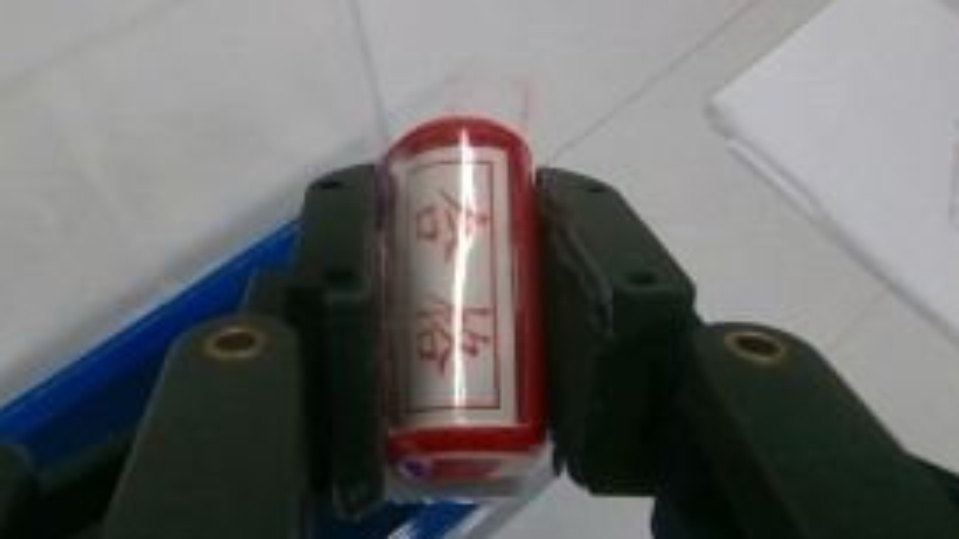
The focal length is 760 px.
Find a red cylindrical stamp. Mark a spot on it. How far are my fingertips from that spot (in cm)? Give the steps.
Where the fingertips would meet: pixel (436, 271), depth ≈ 10.8 cm
Red cylindrical stamp: pixel (460, 288), depth ≈ 10.2 cm
Forward = object depth - fingertip depth = 10.2 - 10.8 = -0.6 cm
Right of the fingertips ≈ 0.3 cm
Down from the fingertips ≈ 0.2 cm
Total distance = √(forward² + right² + down²) = √((-0.6)² + 0.3² + 0.2²) = 0.7 cm
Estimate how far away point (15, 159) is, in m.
0.21
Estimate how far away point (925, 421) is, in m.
0.20
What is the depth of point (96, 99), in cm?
22.3
